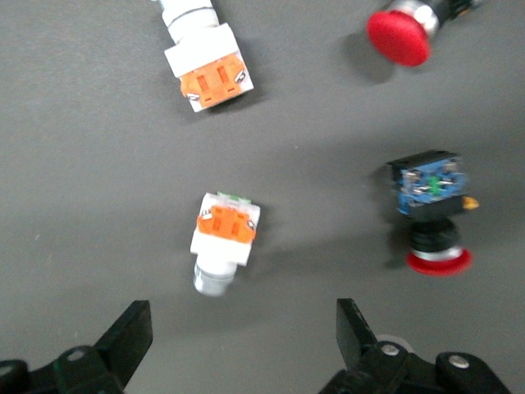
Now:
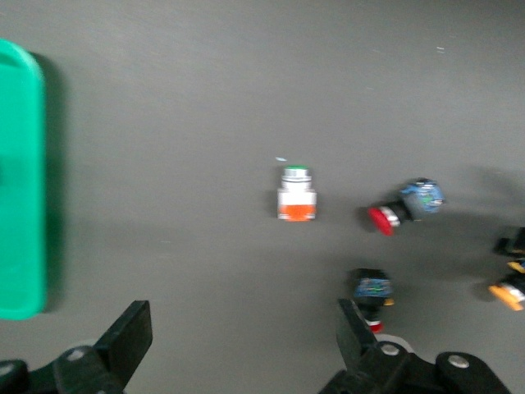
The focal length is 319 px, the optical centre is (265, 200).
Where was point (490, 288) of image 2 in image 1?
out of view
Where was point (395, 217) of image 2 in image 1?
[428, 10]
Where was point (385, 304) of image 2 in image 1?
[466, 206]
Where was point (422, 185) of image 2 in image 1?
out of view
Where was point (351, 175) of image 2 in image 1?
out of view
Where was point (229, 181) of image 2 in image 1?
[84, 85]
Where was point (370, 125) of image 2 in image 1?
out of view
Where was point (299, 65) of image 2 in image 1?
out of view
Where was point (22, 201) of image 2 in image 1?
out of view
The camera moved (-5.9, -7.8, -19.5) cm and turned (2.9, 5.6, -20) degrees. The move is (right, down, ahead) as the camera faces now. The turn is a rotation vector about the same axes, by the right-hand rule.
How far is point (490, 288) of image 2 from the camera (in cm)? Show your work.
Match in image 1: out of view, so can't triangulate
Depth by eye ≈ 41.3 cm
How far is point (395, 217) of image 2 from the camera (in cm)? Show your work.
Match in image 1: (428, 10)
Lens distortion: small
With the camera's turn undone = (428, 10) rotated by (-2.9, -5.6, 20) degrees = (435, 96)
Parallax in y = 96 - 217 = -121 px
Pixels from centre = 96 - 200 = -104 px
Depth = (focal length · move down - pixels from centre · move ahead) / parallax = (319 · (-7.8) - (-104) · (-19.5)) / (-121) = (-2488.2 - 2028) / (-121) = -4516.2 / (-121) = 37.3 cm
